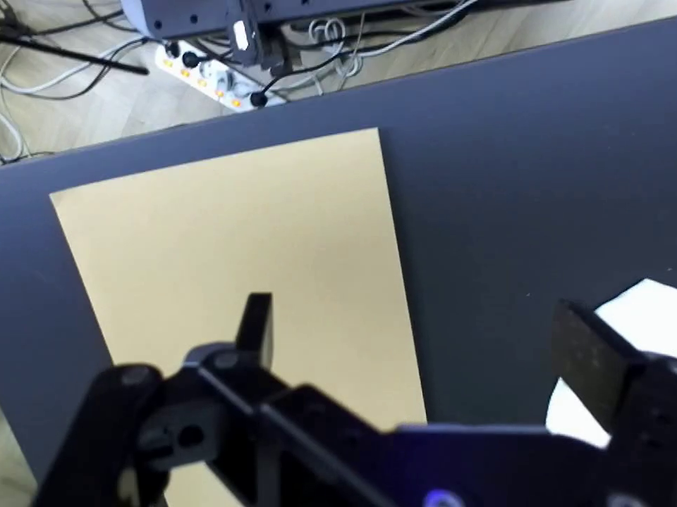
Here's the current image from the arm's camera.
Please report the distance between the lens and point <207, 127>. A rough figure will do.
approx. 0.45 metres
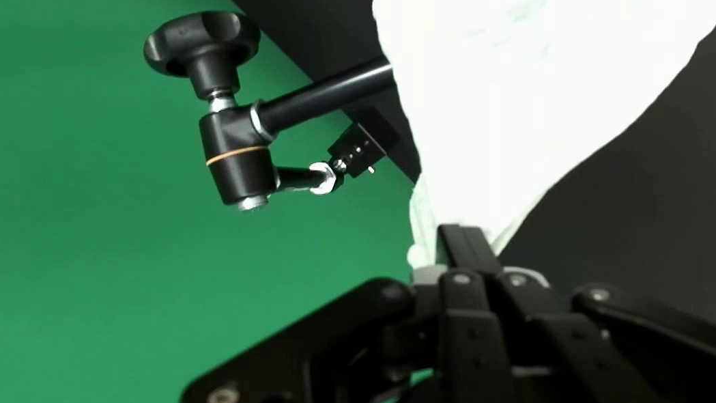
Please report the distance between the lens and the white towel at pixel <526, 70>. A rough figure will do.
approx. 0.18 metres
